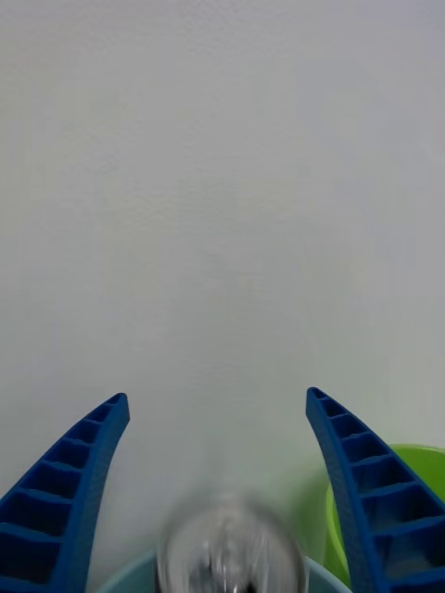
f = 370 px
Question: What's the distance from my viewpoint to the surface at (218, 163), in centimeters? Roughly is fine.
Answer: 21

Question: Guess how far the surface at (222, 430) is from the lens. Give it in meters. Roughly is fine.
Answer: 0.23

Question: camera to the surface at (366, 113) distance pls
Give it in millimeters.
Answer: 242

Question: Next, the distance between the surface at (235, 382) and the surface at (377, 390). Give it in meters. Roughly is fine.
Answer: 0.14

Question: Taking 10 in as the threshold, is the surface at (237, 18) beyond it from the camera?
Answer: No

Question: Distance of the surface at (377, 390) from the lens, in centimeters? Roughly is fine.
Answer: 29

